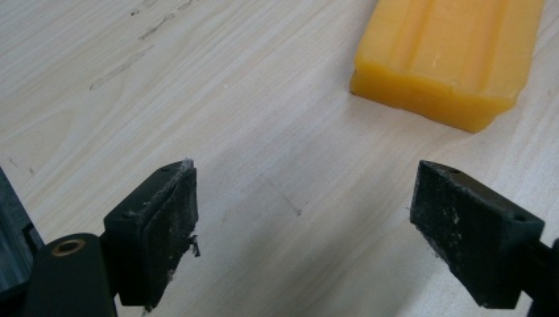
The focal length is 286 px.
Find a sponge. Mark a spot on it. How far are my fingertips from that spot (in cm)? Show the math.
Where the fingertips would meet: at (305, 175), depth: about 11.2 cm
Sponge: at (449, 56), depth: about 12.4 cm
Forward = object depth - fingertip depth = 12.4 - 11.2 = 1.2 cm
Right of the fingertips: about 6.4 cm
Down from the fingertips: about -5.1 cm
Total distance = sqrt(forward^2 + right^2 + down^2) = sqrt(1.2^2 + 6.4^2 + (-5.1)^2) = 8.3 cm
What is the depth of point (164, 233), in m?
0.072
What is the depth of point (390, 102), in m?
0.145
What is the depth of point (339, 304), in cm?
12.0
